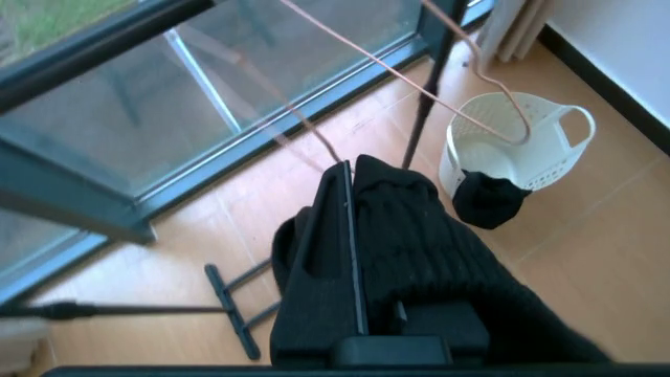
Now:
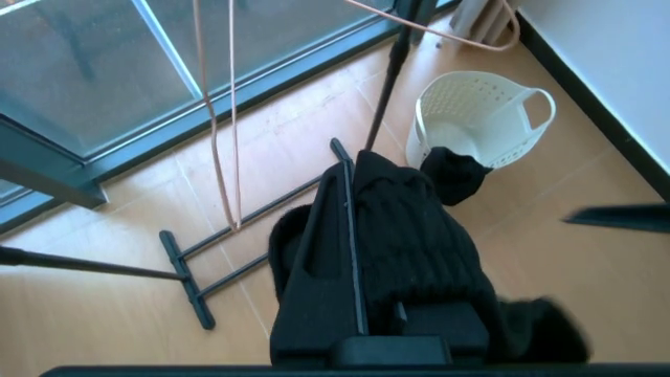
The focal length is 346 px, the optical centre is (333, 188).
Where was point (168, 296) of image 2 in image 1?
[215, 329]
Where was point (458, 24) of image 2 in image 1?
[484, 43]
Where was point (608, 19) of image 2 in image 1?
[649, 26]
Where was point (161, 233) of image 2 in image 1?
[206, 266]
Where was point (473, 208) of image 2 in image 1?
[513, 231]
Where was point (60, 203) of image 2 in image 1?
[114, 242]
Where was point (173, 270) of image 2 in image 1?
[218, 303]
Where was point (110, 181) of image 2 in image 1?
[158, 219]
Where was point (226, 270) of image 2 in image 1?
[268, 301]
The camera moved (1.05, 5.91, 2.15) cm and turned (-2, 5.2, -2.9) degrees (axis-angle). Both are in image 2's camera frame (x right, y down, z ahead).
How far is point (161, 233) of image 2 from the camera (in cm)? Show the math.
In image 1: (206, 266)
Lens distortion: small
Corrected for the turn = (206, 266) rotated by (2, -5.2, 2.9) degrees = (166, 249)
Disparity in y = 249 - 233 = 16 px
Pixels from centre = 249 - 188 = 61 px
Depth = (focal length × move down - pixels from centre × move ahead) / disparity = (346 × 5.91 - 61 × 2.15) / 16 = (2044.86 - 131.15) / 16 = 1913.71 / 16 = 119.6 cm
